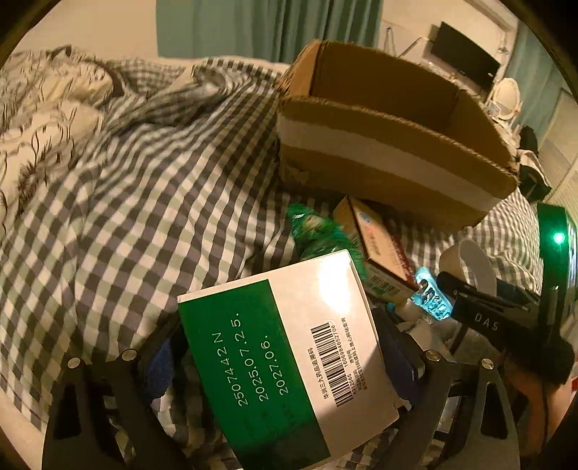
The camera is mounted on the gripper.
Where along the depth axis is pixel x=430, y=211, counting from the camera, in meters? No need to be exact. 0.21 m
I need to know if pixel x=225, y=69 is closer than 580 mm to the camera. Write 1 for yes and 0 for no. 1
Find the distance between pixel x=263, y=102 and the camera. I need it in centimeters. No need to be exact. 30 cm
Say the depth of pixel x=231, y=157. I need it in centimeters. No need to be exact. 22 cm
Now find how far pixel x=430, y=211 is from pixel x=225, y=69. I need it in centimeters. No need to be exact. 38 cm
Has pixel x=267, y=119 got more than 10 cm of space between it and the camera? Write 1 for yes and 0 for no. 1
